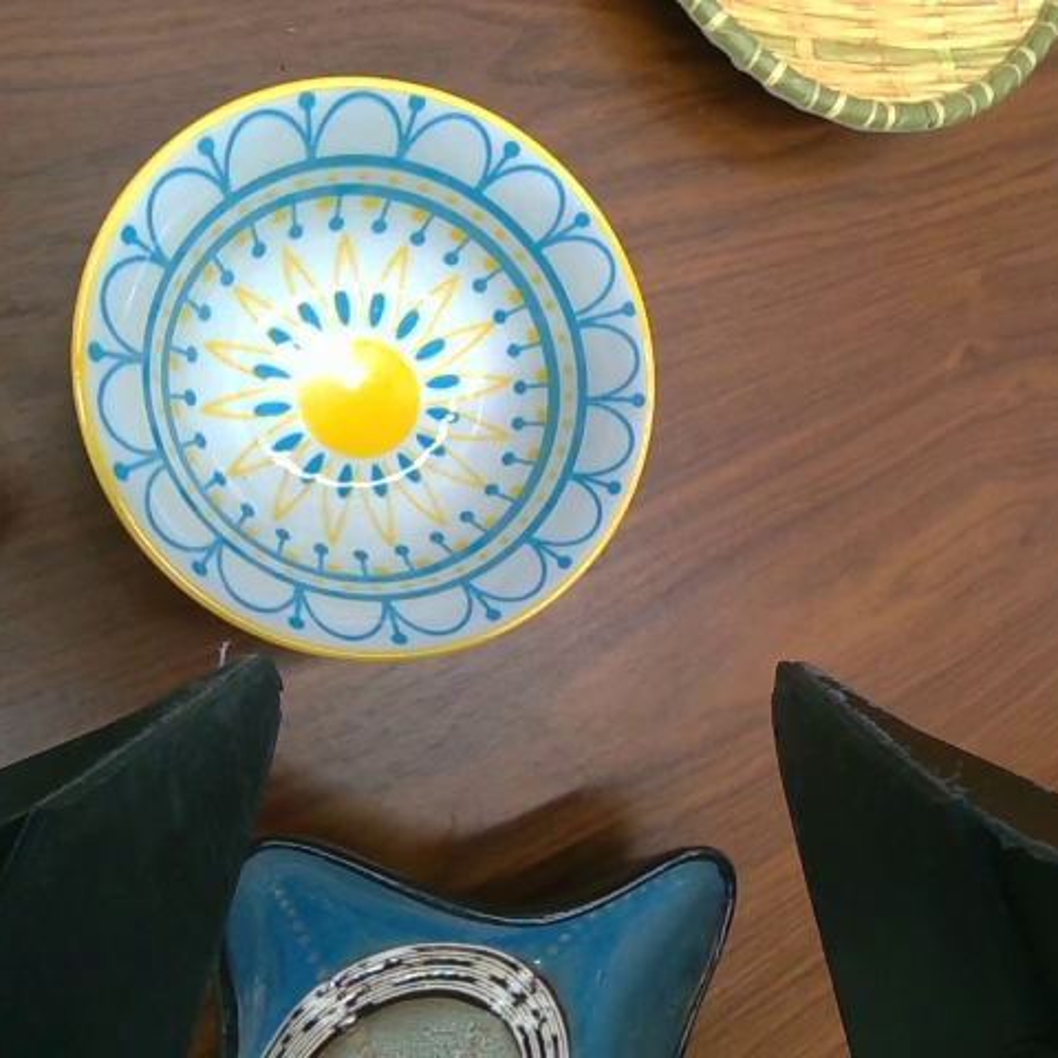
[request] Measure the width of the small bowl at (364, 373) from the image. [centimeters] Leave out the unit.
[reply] 12.1
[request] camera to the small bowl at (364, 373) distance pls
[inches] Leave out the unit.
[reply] 8.7
